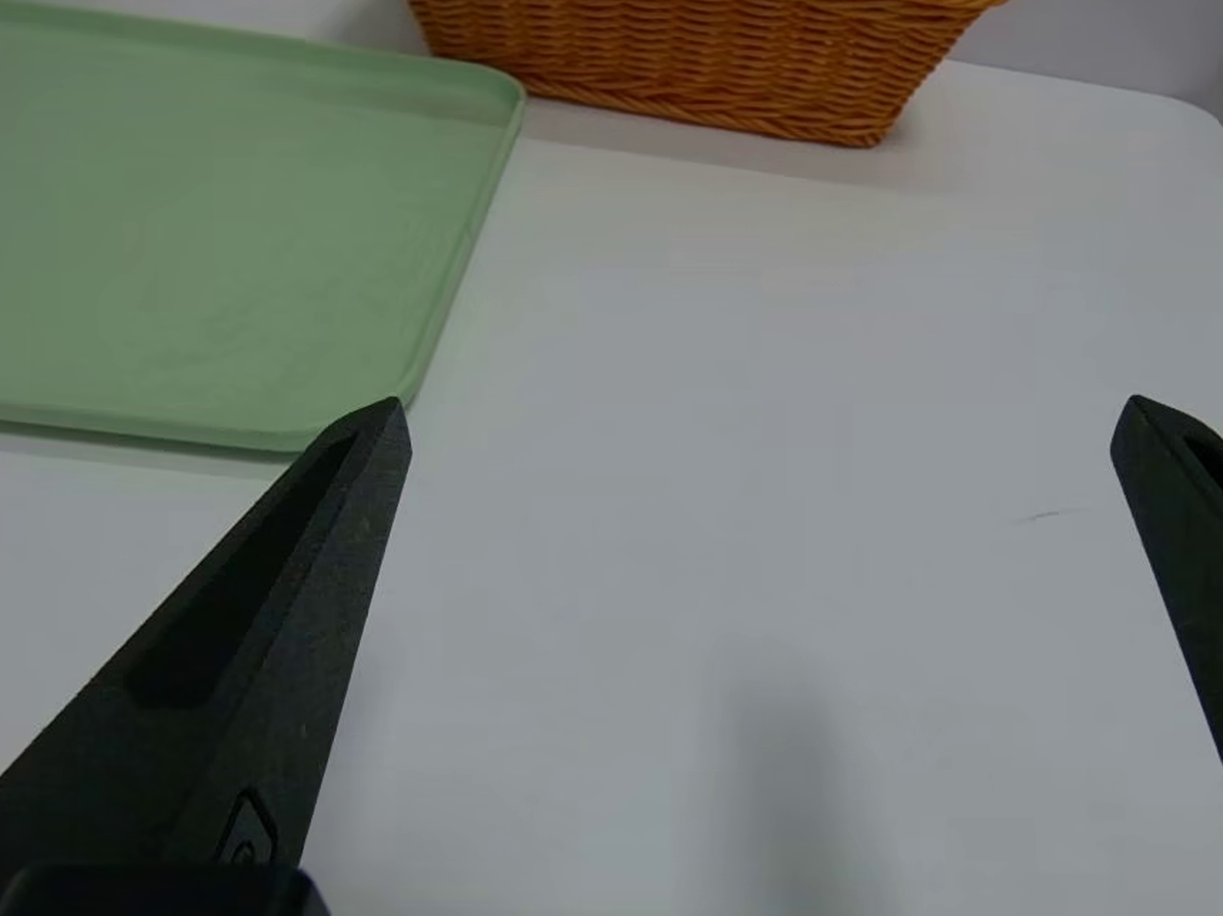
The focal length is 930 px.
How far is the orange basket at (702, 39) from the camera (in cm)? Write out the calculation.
Physical size ≈ 24.2 cm
Edges: (428, 47), (951, 47)
Size in the image = 951 - 428 = 523 px
Depth = focal length * physical size / size in the image = 930 * 24.2 / 523 = 43.0 cm
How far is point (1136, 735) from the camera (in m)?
0.225
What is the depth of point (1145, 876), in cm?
19.9
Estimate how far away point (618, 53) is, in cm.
42.5
